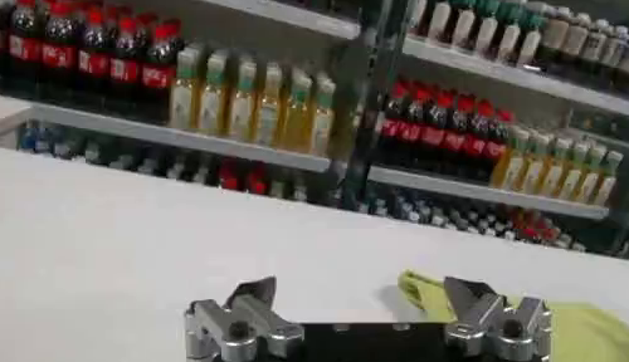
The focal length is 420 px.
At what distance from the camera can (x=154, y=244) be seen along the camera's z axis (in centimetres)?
58.0

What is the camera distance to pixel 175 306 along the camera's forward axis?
448 mm

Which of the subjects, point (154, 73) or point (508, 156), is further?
point (508, 156)

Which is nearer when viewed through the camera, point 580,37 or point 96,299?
point 96,299

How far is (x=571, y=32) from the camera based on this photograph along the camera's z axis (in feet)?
3.84

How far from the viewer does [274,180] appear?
1171mm

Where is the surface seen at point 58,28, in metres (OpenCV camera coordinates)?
(-0.593, -0.355, 0.996)

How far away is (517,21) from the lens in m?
1.13

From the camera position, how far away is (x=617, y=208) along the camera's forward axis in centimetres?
135.4

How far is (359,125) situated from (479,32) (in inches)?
16.87

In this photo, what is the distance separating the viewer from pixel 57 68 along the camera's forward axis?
1033mm

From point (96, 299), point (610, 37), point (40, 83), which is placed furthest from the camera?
point (610, 37)

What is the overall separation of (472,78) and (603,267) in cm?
68.3

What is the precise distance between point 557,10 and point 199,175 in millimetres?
1121

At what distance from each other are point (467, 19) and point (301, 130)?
0.53 metres

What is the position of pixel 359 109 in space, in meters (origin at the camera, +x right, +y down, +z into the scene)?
(0.119, -0.187, 1.094)

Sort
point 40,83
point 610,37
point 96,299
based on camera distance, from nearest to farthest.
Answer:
point 96,299 → point 40,83 → point 610,37

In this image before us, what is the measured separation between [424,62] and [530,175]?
1.581ft

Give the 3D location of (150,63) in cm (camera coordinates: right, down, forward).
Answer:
(-40.4, -29.1, 105.1)

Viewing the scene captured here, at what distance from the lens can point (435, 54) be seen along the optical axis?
108.9 cm

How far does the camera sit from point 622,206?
1.35 meters

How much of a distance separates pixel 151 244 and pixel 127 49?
2.099ft

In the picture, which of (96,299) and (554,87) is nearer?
(96,299)
